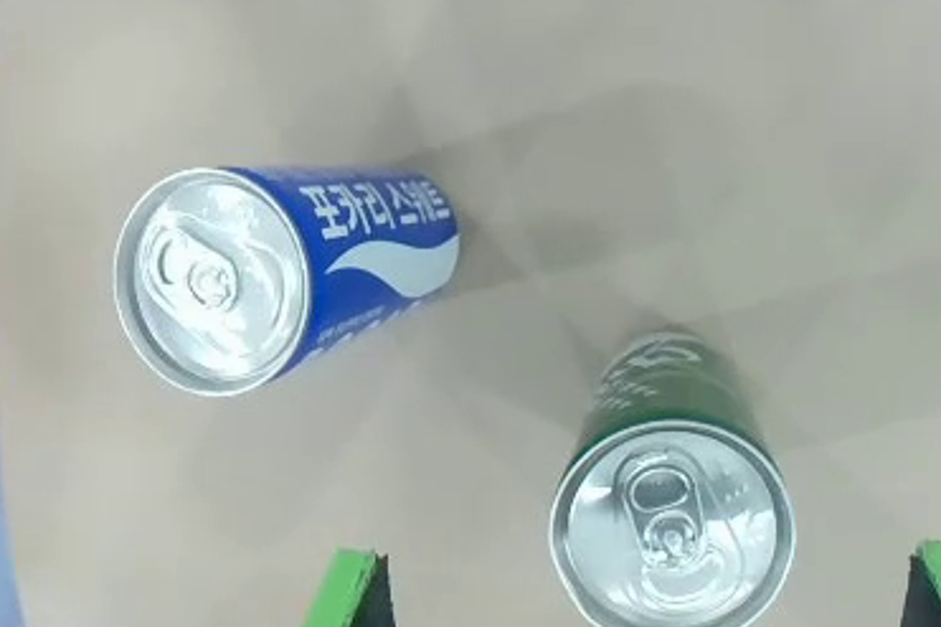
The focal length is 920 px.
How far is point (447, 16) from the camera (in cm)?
30.9
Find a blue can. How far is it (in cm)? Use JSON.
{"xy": [247, 265], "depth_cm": 19.8}
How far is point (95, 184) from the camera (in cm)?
33.6
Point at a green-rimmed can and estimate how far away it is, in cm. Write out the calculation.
Location: (670, 524)
Endpoints: (552, 542), (767, 452)
Size in the image = √((767 - 552)² + (542 - 452)²) = 233 px
Actual size ≈ 4.9 cm
Depth = focal length × actual size / size in the image = 920 × 4.9 / 233 = 19.3 cm
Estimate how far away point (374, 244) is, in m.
0.233
